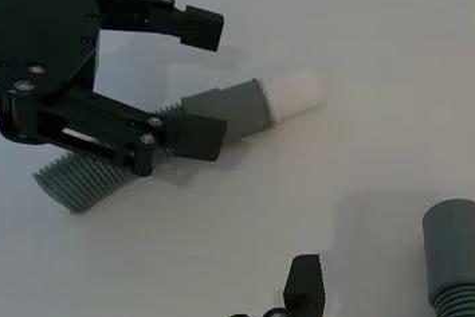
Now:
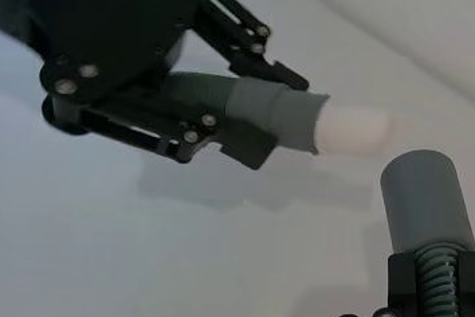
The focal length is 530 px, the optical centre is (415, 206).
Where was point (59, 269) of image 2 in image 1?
[23, 252]
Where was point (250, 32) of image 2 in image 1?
moved
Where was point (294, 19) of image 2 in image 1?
out of view
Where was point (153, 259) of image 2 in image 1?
[118, 212]
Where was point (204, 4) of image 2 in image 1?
moved
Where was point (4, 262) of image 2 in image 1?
out of view
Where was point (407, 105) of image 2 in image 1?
out of view
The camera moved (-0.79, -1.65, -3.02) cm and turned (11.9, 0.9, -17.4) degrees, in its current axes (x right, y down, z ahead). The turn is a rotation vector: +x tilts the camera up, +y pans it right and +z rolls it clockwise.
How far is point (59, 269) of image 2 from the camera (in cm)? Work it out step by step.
Match in image 1: (23, 252)
Lens distortion: too large to triangulate
Depth by eye ~ 25.0 cm
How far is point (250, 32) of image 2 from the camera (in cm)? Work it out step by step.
Match in image 1: it moved, so can't triangulate
Depth by eye ~ 20.8 cm
